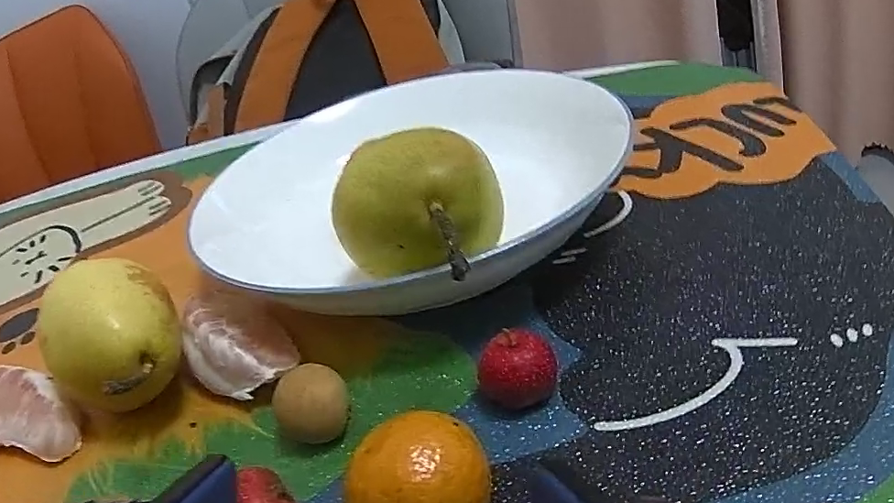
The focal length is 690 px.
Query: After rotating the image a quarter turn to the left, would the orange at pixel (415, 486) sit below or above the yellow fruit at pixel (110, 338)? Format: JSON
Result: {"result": "above"}
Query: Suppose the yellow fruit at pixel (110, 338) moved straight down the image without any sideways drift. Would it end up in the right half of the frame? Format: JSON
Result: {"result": "no"}
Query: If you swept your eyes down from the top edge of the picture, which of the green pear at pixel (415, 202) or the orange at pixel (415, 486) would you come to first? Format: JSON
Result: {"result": "the green pear"}
